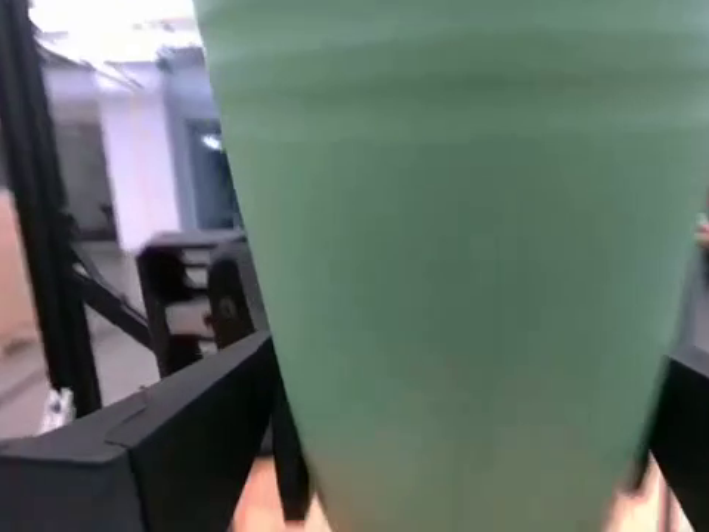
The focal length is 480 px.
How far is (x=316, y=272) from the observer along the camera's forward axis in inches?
2.62

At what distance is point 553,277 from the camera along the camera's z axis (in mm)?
58

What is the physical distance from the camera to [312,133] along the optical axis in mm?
58

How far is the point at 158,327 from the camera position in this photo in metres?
0.164

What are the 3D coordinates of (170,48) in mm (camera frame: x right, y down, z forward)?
(-1737, -2075, 4701)

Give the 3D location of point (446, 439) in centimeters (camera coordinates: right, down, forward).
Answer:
(1.4, 2.6, 7.0)

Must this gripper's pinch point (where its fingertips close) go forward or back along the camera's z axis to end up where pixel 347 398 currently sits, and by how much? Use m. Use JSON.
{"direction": "back", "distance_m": 0.034}

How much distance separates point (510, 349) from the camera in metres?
0.062

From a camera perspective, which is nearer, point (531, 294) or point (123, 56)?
point (531, 294)

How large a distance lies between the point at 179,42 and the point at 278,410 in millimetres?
5332

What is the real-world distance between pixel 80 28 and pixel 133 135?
0.968 metres

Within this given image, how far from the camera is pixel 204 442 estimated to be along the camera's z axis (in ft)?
0.252

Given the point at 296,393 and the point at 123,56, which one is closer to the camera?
the point at 296,393

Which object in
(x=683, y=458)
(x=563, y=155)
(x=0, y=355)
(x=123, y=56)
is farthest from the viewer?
(x=123, y=56)

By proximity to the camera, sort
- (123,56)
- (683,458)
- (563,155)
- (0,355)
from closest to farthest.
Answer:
(563,155) → (683,458) → (0,355) → (123,56)

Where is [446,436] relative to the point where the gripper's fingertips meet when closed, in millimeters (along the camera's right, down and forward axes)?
(-7, 6, -38)

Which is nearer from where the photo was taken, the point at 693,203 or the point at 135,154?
the point at 693,203

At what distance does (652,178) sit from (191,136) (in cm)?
533.6

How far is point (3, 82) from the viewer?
0.470m

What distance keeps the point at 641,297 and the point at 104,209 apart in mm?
5460

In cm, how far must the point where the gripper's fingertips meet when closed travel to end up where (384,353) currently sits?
4.5

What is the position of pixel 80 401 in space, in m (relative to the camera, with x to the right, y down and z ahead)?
(-0.291, 0.144, 0.535)

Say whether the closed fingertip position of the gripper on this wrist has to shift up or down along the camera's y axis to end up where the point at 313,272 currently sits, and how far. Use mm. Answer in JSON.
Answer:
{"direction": "up", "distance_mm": 18}

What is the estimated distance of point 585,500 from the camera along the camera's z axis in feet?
0.255

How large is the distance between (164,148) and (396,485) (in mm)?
5283

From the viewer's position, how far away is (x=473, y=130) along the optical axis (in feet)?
0.168

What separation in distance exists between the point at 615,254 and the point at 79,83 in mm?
5483
